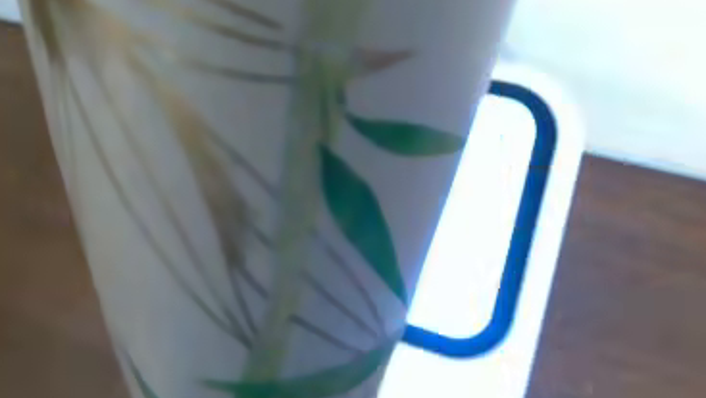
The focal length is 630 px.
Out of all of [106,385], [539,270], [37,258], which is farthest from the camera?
[37,258]

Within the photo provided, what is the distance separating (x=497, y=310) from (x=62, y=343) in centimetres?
18.7

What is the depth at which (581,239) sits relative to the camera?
28.6 centimetres

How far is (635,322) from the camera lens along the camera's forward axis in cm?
27.1

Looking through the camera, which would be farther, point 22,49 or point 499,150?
point 22,49

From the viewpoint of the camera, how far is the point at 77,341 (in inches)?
10.57

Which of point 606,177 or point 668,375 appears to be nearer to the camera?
point 668,375

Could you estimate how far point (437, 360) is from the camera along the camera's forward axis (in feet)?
0.664

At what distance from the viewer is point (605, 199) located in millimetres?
293

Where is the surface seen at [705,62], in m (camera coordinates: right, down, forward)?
(0.126, -0.051, 0.246)

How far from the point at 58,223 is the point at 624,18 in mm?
259

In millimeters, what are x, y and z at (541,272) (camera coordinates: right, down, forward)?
(55, 21, 200)

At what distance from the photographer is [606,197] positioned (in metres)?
0.293

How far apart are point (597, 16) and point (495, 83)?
0.057 metres

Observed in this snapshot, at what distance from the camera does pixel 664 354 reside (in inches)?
10.46

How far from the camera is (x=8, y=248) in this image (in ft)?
0.939

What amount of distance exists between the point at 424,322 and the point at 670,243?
136 mm

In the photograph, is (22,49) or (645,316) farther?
(22,49)

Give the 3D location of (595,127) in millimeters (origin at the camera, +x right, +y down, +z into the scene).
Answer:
(108, -33, 301)

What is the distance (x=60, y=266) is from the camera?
0.928 ft

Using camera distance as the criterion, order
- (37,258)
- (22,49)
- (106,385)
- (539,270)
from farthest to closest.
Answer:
(22,49)
(37,258)
(106,385)
(539,270)

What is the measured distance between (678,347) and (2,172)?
1.033 ft

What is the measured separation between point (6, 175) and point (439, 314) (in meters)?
0.233
